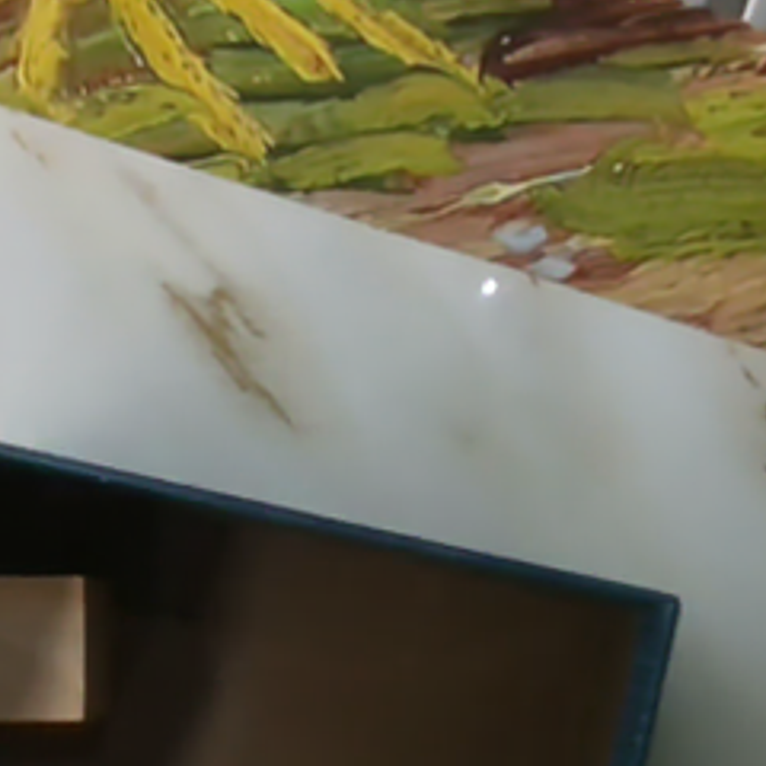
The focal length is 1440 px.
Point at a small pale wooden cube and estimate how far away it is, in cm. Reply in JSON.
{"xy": [14, 617], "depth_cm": 29.6}
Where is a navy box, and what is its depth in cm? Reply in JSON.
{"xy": [384, 687], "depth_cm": 32.2}
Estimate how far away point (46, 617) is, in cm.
29.5
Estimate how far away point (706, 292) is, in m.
0.325
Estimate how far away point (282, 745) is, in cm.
32.2
